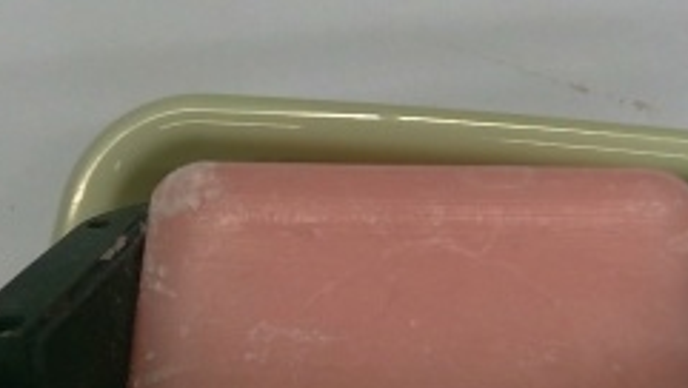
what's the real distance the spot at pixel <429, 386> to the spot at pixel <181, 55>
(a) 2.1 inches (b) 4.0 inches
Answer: b
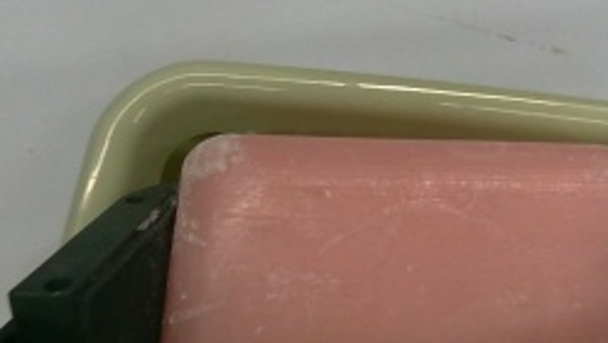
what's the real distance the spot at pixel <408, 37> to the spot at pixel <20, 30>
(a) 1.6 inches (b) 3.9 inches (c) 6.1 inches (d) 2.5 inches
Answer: b
